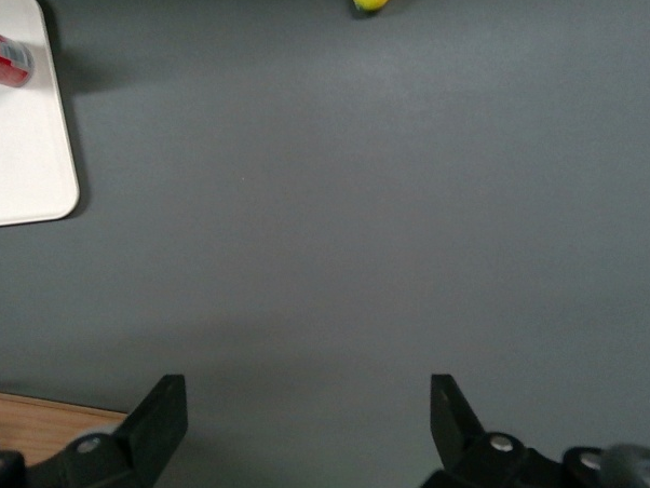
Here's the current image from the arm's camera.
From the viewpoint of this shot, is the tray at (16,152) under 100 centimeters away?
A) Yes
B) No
A)
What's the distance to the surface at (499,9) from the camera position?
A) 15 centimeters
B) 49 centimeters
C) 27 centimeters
B)
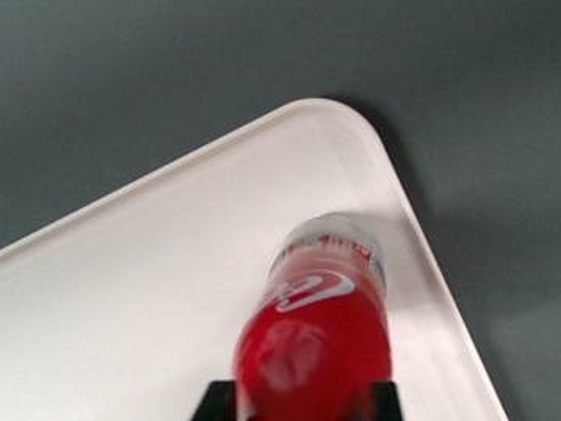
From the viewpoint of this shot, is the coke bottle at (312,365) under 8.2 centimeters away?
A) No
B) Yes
A)
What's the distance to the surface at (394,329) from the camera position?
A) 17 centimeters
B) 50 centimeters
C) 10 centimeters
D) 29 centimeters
D)
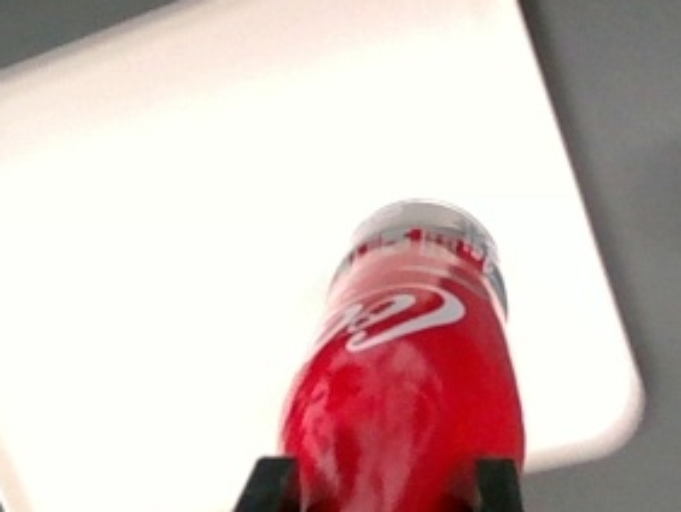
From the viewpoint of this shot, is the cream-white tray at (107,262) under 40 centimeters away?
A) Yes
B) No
B)
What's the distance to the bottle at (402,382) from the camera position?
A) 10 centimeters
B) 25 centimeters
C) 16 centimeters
C)
